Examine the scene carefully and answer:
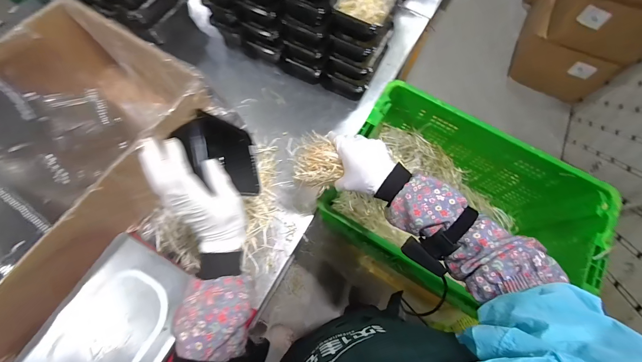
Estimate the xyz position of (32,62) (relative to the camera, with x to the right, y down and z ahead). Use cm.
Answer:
(-64.0, -26.2, 63.0)

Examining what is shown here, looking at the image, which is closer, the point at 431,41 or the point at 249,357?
the point at 249,357

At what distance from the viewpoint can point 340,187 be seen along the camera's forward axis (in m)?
0.49

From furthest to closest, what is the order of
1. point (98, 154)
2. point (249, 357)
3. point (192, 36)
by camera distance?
point (192, 36) > point (98, 154) > point (249, 357)

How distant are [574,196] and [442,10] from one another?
5.754 feet

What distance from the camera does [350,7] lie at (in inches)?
22.91

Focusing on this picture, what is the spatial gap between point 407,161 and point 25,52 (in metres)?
0.94

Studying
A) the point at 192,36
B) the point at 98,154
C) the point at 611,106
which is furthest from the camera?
the point at 611,106

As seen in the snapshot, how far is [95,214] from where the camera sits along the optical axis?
51.1cm

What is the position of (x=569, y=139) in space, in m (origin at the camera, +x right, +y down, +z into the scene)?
(1.572, -0.265, 1.802)

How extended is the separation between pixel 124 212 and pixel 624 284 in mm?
1681

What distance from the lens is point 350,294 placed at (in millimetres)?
1375

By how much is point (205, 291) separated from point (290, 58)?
0.62 meters

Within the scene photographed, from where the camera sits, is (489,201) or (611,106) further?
(611,106)

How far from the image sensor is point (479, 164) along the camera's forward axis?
2.717ft

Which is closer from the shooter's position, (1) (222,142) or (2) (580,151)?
(1) (222,142)

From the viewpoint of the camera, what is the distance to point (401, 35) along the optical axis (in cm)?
90.1

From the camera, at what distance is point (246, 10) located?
0.69 metres

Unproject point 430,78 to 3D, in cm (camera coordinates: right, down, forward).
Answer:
(79.8, -74.4, 206.8)

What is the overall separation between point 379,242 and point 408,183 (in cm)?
23.0

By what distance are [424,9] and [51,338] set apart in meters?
1.28

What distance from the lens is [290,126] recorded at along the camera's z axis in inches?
29.96

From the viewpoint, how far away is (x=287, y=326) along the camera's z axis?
1309 mm
